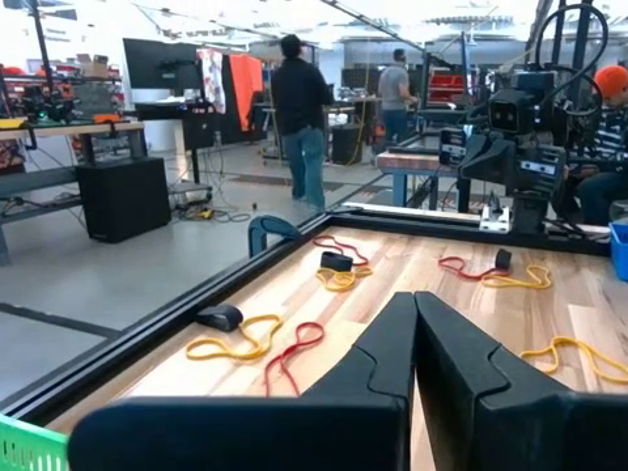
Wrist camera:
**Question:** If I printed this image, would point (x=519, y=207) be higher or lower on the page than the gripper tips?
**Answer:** higher

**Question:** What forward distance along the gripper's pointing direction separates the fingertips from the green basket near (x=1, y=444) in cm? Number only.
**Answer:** 9.5

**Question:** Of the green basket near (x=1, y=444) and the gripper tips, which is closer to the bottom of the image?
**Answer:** the green basket near (x=1, y=444)

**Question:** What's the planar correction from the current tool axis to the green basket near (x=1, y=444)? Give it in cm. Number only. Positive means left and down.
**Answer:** 23.3, 14.3

